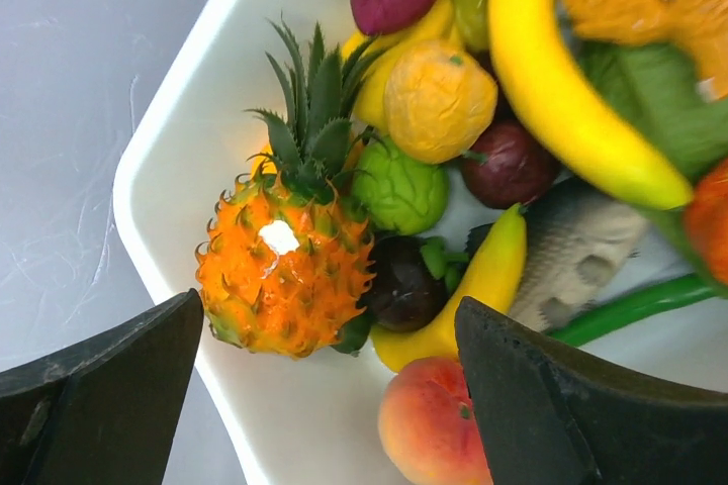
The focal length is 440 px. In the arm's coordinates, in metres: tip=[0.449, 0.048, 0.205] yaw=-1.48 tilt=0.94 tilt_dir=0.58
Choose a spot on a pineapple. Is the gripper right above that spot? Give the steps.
Pineapple: pixel (282, 275)
Where the gripper would land: (468, 259)
Gap right in the image ≈ -0.058 m
Gap up in the image ≈ -0.001 m
Image right, in the arm's axes = (cos(yaw), sin(yaw)) = (cos(-1.48), sin(-1.48)) = (0.091, -0.996)
Image up, in the arm's axes = (-sin(yaw), cos(yaw)) = (0.996, 0.091)
Move = gap right × image right + gap up × image up = -0.058 × (0.091, -0.996) + (-0.001) × (0.996, 0.091) = (-0.006, 0.058) m
New position = tip + move = (0.449, 0.048) + (-0.006, 0.058) = (0.443, 0.106) m
Length of the move = √((-0.006)² + 0.058²) = 0.058 m
Lined up (within 0.02 m)? 0.058 ≥ 0.02, so no
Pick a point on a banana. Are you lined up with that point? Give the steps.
Banana: pixel (493, 273)
Where the gripper would land: (468, 259)
Gap right in the image ≈ 0.025 m
Gap up in the image ≈ -0.002 m
Image right, in the arm's axes = (cos(yaw), sin(yaw)) = (cos(-1.48), sin(-1.48)) = (0.091, -0.996)
Image up, in the arm's axes = (-sin(yaw), cos(yaw)) = (0.996, 0.091)
Move = gap right × image right + gap up × image up = 0.025 × (0.091, -0.996) + (-0.002) × (0.996, 0.091) = (0.000, -0.025) m
New position = tip + move = (0.449, 0.048) + (0.000, -0.025) = (0.449, 0.023) m
Length of the move = √(0.000² + (-0.025)²) = 0.025 m
Lined up (within 0.02 m)? 0.025 ≥ 0.02, so no
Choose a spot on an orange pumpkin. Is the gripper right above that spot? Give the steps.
Orange pumpkin: pixel (726, 217)
Where the gripper would land: (468, 259)
Gap right in the image ≈ 0.118 m
Gap up in the image ≈ 0.028 m
Image right, in the arm's axes = (cos(yaw), sin(yaw)) = (cos(-1.48), sin(-1.48)) = (0.091, -0.996)
Image up, in the arm's axes = (-sin(yaw), cos(yaw)) = (0.996, 0.091)
Move = gap right × image right + gap up × image up = 0.118 × (0.091, -0.996) + 0.028 × (0.996, 0.091) = (0.039, -0.115) m
New position = tip + move = (0.449, 0.048) + (0.039, -0.115) = (0.488, -0.067) m
Length of the move = √(0.039² + (-0.115)²) = 0.121 m
Lined up (within 0.02 m)? 0.121 ≥ 0.02, so no
